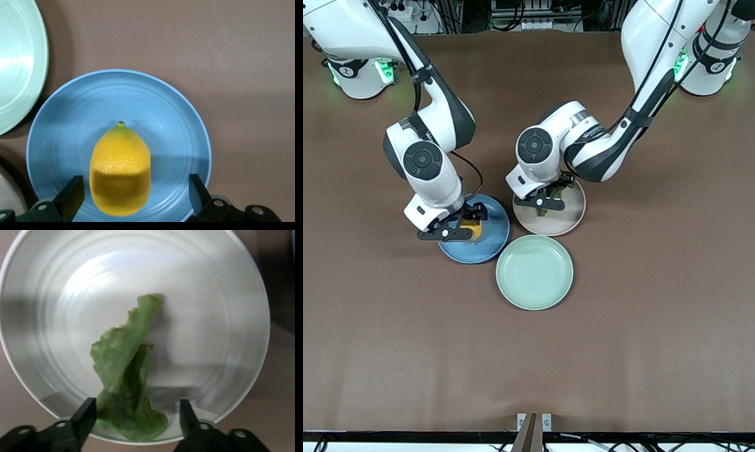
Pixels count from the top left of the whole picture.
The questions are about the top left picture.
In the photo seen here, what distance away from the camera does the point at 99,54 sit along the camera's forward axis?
0.649 ft

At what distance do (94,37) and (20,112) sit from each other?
0.365ft

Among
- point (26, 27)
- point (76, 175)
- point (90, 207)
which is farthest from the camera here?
point (90, 207)

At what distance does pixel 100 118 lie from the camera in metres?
0.20

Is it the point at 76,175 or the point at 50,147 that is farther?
the point at 50,147

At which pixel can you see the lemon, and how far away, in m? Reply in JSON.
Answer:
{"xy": [121, 168], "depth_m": 0.151}

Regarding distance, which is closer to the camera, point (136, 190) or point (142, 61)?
point (136, 190)

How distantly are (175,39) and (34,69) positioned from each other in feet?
0.50

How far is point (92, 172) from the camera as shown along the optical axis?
0.522ft

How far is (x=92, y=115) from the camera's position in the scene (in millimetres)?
199

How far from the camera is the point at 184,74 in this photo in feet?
0.66

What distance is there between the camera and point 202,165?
0.634 feet

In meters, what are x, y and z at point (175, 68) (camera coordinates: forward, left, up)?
(0.200, -0.030, 0.048)

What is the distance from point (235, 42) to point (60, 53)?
0.19 m

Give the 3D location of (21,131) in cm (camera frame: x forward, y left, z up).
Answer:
(21.0, 15.1, -2.4)

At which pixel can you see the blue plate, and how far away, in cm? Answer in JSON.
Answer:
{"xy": [175, 120], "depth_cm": 19.5}

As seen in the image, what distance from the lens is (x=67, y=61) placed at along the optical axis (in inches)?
7.82

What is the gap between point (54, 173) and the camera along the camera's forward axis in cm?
20.3

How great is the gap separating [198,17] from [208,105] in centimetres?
9.6
